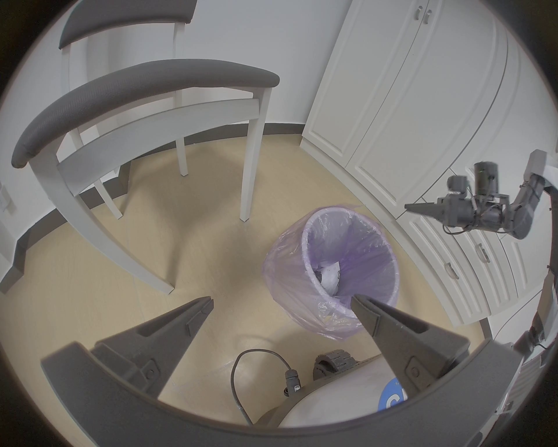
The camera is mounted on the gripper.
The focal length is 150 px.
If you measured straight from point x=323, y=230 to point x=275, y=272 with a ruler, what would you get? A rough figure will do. The direct distance between point x=323, y=230 and point x=275, y=272 works out to 13 cm.
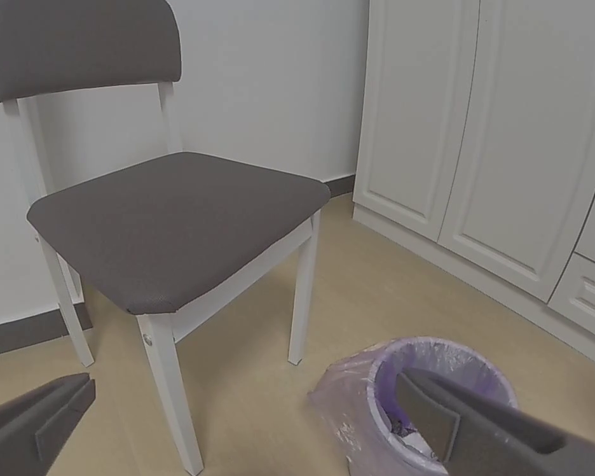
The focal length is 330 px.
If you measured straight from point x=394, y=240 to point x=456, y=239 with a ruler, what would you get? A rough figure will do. The direct distance between point x=394, y=240 and point x=456, y=239 works out to 26 cm.
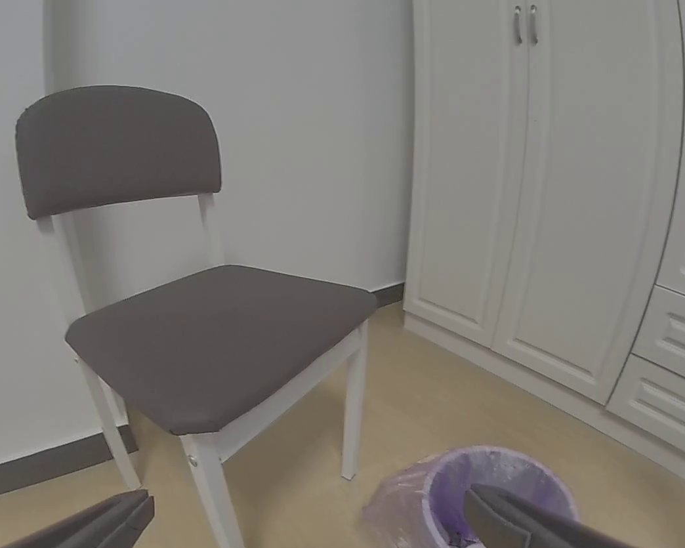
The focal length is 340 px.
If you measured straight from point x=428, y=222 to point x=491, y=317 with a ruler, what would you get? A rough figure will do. The direct distance between point x=428, y=222 and point x=491, y=317 works out to 38 cm.
